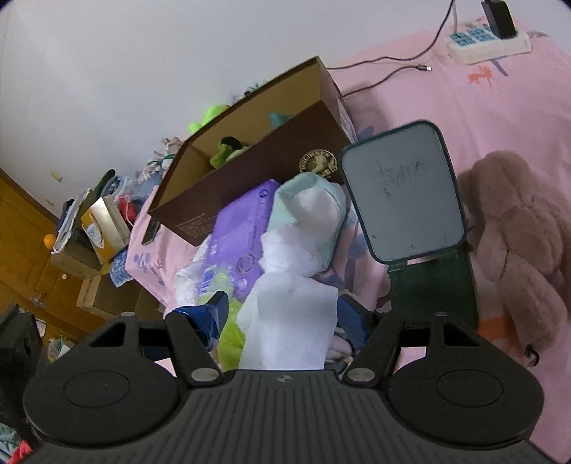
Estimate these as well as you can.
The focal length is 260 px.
When the spot at (405, 226) and the spot at (389, 16) are compared by distance to the camera, the closer is the spot at (405, 226).
The image puts the spot at (244, 216) at a depth of 28.9 centimetres.
Measured point to point, the spot at (96, 288) and the spot at (135, 65) are 97.4 centimetres apart.
